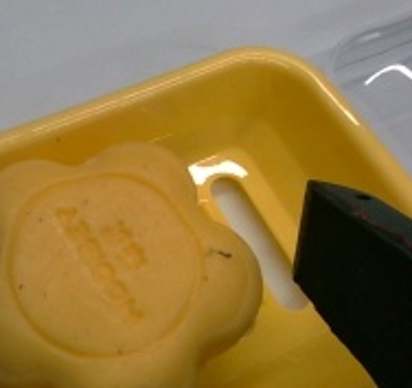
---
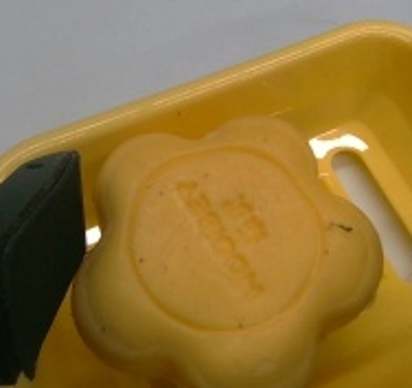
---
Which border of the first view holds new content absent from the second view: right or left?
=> right
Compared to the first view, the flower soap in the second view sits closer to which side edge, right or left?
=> right
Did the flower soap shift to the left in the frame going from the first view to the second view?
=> no
